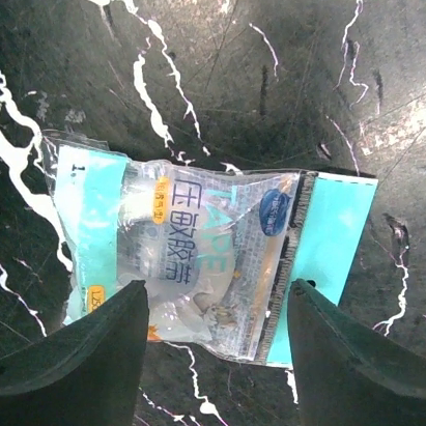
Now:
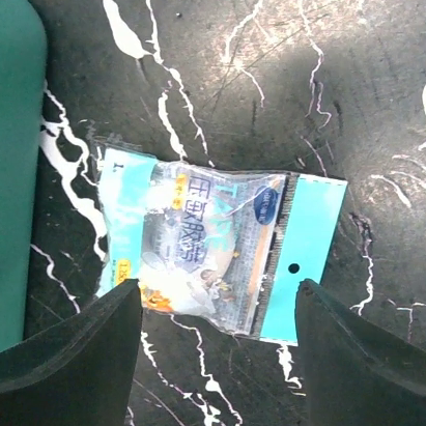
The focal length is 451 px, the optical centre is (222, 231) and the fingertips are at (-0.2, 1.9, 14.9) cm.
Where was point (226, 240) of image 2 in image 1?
[224, 258]
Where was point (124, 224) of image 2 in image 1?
[92, 243]
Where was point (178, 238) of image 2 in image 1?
[163, 256]
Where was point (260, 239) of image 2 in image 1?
[267, 254]
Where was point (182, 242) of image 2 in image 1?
[168, 260]
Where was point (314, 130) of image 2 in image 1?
[345, 107]
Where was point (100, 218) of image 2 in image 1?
[62, 219]
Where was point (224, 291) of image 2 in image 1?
[222, 317]
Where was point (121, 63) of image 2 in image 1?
[79, 13]
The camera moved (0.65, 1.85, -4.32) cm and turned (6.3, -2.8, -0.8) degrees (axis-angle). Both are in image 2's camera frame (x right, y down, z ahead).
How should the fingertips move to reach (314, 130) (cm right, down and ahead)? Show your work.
In image 1: (345, 107)
Lens distortion: small
With the camera's turn undone = (345, 107) rotated by (-6.3, 2.8, 0.8) degrees = (367, 159)
Parallax in x = 367 - 314 = 53 px
Pixels from centre = 367 - 222 = 145 px
Depth = (focal length * move right - pixels from centre * move ahead) / parallax = (451 * 0.65 - 145 * (-4.32)) / 53 = (293.15 - (-626.4)) / 53 = 919.55 / 53 = 17.3 cm
Right of the camera = (x - centre x) * depth / focal length = (314 - 222) * 17.3 / 451 = 3.5 cm
Down from the camera = (y - centre y) * depth / focal length = (130 - 231) * 17.3 / 451 = -3.9 cm
Offset = (right, down, depth) - fingertips = (3.5, -3.9, 17.3) - (-0.2, 1.9, 14.9) = (3.7, -5.8, 2.4) cm
Would closing now pinch that exact spot? no
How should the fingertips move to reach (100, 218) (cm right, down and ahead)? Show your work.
In image 1: (62, 219)
Lens distortion: small
With the camera's turn undone = (62, 219) rotated by (-6.3, 2.8, 0.8) degrees = (86, 266)
Parallax in y = 266 - 218 = 48 px
Pixels from centre = 266 - 231 = 35 px
Depth = (focal length * move down - pixels from centre * move ahead) / parallax = (451 * 1.85 - 35 * (-4.32)) / 48 = (834.35 - (-151.2)) / 48 = 985.55 / 48 = 20.5 cm
Right of the camera = (x - centre x) * depth / focal length = (100 - 222) * 20.5 / 451 = -5.5 cm
Down from the camera = (y - centre y) * depth / focal length = (218 - 231) * 20.5 / 451 = -0.6 cm
Offset = (right, down, depth) - fingertips = (-5.5, -0.6, 20.5) - (-0.2, 1.9, 14.9) = (-5.3, -2.5, 5.6) cm
Would closing now pinch that exact spot? no
